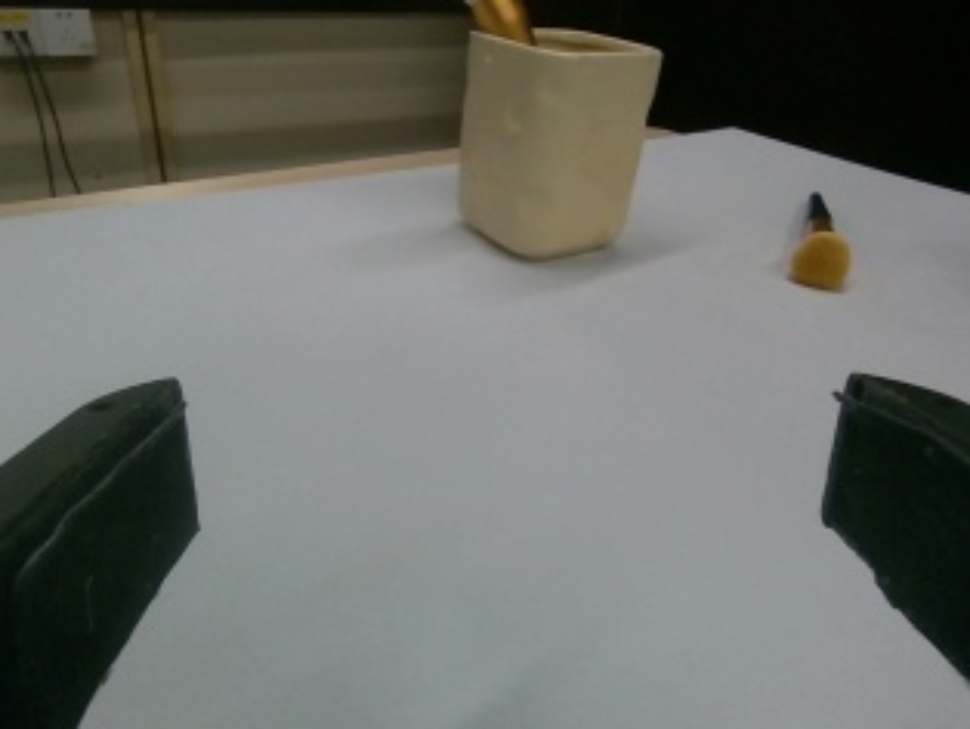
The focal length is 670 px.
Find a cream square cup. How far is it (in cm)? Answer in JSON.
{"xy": [557, 94], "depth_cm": 32.0}
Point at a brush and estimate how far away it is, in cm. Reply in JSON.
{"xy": [820, 257], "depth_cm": 36.9}
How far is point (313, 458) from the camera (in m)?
0.228
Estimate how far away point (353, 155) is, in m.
1.705
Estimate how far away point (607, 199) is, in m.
0.368
